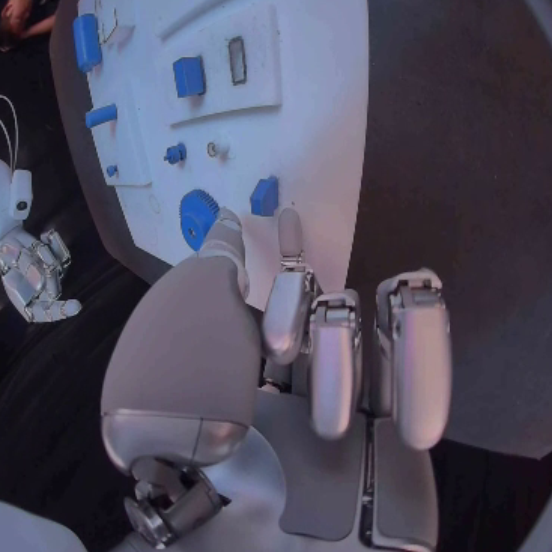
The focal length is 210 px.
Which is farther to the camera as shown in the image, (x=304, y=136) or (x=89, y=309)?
(x=89, y=309)

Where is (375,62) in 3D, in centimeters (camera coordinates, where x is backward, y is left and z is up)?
(-7.9, -5.5, 8.9)

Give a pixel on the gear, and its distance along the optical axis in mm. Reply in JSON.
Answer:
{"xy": [199, 217], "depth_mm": 181}

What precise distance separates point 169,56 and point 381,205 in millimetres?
190

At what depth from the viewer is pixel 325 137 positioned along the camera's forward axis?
0.112 meters

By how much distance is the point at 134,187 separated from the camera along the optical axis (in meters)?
0.240

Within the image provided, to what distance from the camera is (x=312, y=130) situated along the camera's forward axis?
0.113m

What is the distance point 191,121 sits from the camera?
0.482 feet

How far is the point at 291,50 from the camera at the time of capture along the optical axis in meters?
0.091

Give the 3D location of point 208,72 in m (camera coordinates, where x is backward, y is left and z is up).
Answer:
(-0.112, 0.045, 0.115)

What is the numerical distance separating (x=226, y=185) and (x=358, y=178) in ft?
0.357

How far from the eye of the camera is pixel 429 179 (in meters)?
0.098

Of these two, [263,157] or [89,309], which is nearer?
[263,157]

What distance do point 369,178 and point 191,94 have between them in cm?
12.6

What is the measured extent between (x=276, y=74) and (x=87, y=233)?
1.112 m

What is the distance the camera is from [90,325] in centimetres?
56.4

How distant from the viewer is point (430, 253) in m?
0.119

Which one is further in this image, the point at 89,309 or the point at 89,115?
the point at 89,309
